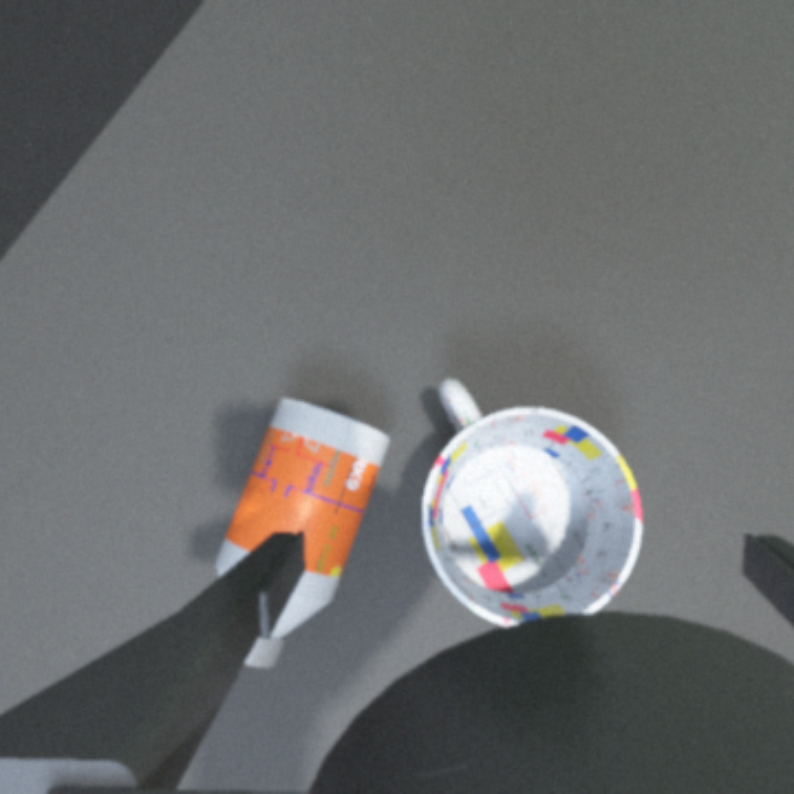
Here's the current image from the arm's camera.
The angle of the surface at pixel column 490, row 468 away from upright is 89°.
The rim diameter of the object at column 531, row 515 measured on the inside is 3 in.
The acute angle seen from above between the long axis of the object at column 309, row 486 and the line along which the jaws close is 71°.
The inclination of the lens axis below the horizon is 78°.
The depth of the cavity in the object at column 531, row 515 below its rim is 3 in.
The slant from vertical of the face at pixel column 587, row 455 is 3°.
